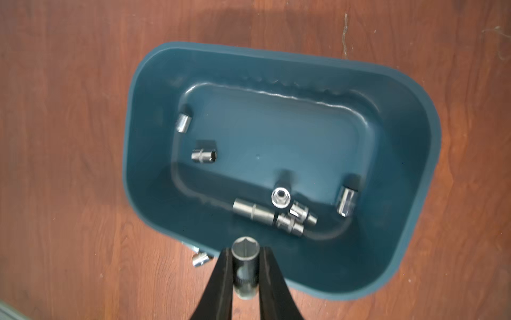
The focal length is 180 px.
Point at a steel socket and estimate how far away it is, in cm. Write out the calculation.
Pixel: (245, 273)
Edge pixels: (245, 236), (245, 299)
Span in pixels = 299 − 236 = 63 px
True span ≈ 3.0 cm
Depth = focal length × true span / span in pixels = 180 × 3.0 / 63 = 8.6 cm
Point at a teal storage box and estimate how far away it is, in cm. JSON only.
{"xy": [409, 138], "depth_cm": 13.1}
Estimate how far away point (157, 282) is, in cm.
26.9
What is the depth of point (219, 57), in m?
0.152
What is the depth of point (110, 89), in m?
0.252
